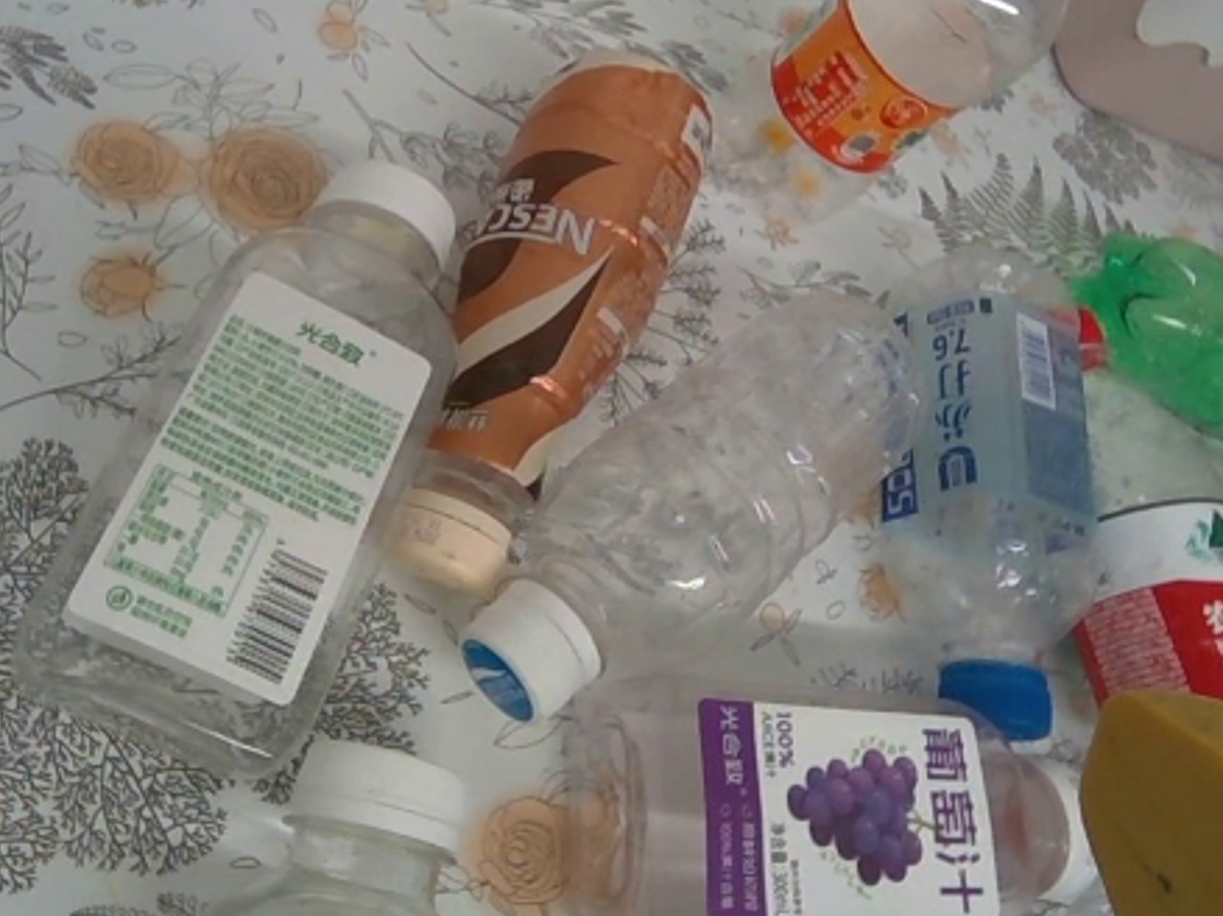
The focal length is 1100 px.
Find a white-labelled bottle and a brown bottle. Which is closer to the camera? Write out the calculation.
White-labelled bottle: pixel (194, 610), depth ≈ 23.6 cm
Brown bottle: pixel (584, 219), depth ≈ 30.6 cm
Depths: 23.6 < 30.6
Closer: white-labelled bottle
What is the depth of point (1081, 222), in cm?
50.6
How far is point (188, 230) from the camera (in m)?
0.317
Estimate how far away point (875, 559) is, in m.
0.375
